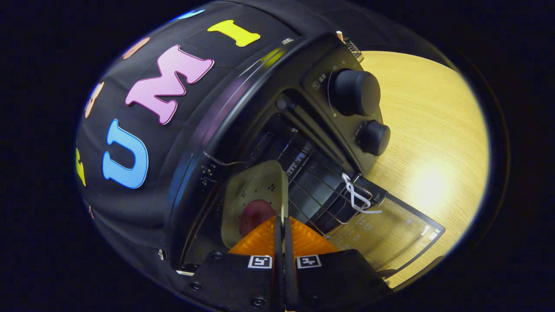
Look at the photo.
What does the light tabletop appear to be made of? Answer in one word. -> Wood
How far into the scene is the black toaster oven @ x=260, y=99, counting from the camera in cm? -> 6.1 centimetres, roughly.
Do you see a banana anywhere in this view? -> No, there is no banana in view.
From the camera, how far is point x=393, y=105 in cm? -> Estimated at 18.5 centimetres.
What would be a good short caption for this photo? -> A gripper with orange fingers reaches toward an open black toaster oven on a table.
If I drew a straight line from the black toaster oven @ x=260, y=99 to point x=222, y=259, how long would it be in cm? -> Around 9.9 centimetres.
